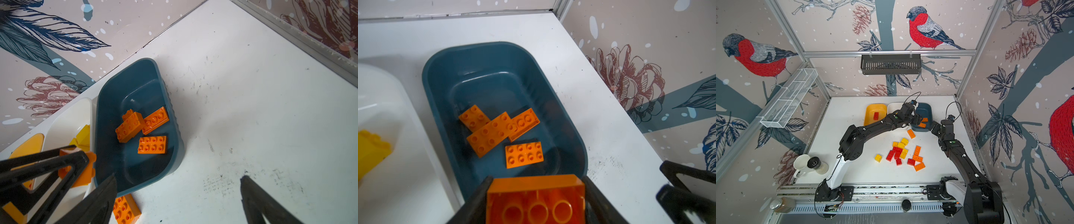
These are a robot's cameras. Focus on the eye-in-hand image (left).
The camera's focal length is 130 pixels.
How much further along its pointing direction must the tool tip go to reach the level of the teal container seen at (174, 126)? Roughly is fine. Around 10 cm
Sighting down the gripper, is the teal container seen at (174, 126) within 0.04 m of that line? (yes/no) Yes
